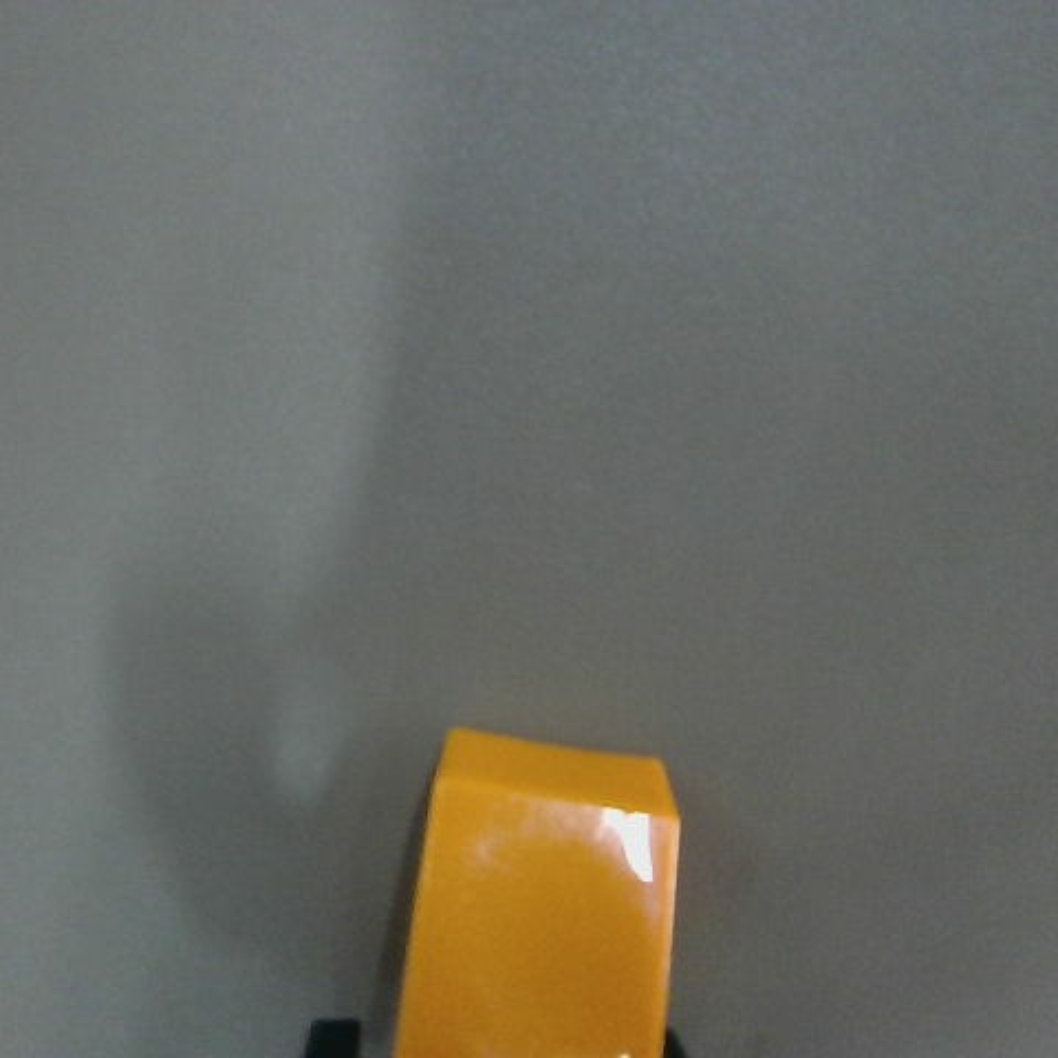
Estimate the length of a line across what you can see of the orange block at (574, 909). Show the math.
Physical size ≈ 3.2 cm
Edges: (417, 891), (671, 920)
Size in the image = √((671 − 417)² + (920 − 891)²) = 256 px
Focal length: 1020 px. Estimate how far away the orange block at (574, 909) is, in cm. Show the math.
Depth = focal length × physical size / size in the image = 1020 × 3.2 / 256 = 12.8 cm
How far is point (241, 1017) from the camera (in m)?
0.166
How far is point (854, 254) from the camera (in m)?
0.137
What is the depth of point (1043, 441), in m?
0.138
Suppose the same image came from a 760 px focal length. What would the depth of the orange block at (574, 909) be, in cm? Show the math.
Depth = focal length × physical size / size in the image = 760 × 3.2 / 256 = 9.5 cm
